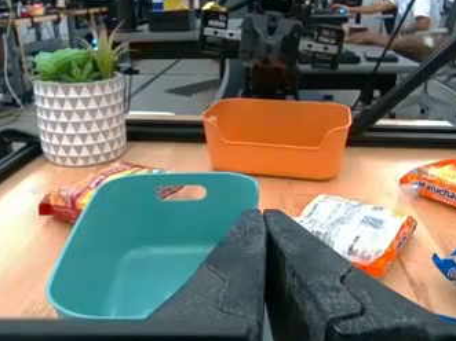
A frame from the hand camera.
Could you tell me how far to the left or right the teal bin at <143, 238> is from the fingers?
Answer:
That's 0.088 metres left.
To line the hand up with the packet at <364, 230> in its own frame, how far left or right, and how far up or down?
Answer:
Shift 0.122 metres right and 0.151 metres down.
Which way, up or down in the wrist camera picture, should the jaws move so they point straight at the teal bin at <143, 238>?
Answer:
Move down in the image.
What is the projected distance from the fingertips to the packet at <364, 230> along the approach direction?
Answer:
It's 0.274 metres.
